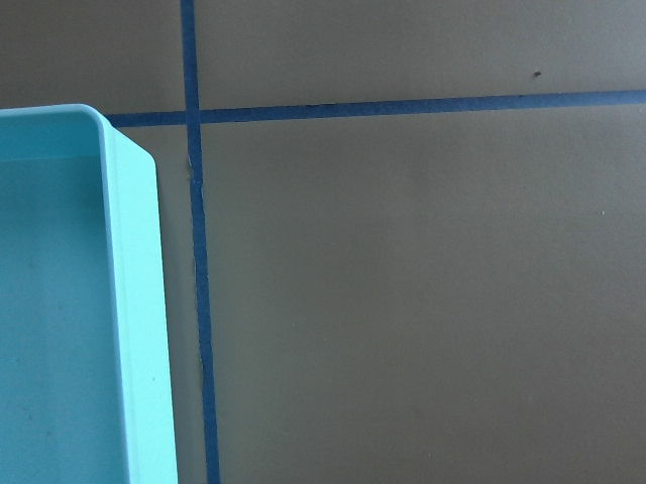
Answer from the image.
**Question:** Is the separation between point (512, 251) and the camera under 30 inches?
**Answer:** yes

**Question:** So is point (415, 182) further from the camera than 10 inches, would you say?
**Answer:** yes

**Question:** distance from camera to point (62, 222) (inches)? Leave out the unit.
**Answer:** 13.7

